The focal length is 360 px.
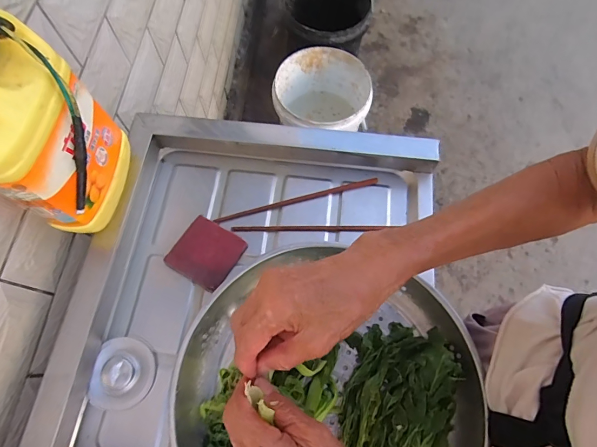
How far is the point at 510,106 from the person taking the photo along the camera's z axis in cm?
152.0

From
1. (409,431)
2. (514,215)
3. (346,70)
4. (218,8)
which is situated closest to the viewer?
(514,215)

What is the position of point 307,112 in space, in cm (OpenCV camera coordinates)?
(3.3, -39.4, 128.2)

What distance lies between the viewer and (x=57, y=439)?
0.403 meters

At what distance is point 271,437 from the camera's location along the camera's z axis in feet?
0.738

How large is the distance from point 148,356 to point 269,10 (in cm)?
171.3

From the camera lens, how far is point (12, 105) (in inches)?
12.67

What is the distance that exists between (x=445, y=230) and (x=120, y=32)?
613mm

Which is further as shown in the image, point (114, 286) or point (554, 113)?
point (554, 113)

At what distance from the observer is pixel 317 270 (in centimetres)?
24.3

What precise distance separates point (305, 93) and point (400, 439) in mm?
1137

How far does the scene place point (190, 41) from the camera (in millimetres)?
891

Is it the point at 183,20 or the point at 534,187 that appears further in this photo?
the point at 183,20

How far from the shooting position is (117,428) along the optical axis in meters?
0.438

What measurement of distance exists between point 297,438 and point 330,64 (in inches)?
47.55

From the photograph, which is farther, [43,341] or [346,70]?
[346,70]

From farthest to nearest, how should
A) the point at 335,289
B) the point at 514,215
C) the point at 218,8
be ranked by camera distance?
the point at 218,8 > the point at 514,215 > the point at 335,289

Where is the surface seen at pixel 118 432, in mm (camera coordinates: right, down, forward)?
(-217, 252, 437)

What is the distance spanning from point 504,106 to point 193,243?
1522 mm

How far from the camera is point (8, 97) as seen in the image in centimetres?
32.0

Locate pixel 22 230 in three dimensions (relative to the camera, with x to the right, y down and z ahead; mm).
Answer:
(-327, 8, 431)

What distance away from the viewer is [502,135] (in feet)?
4.793

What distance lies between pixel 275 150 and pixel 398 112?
1.104 metres
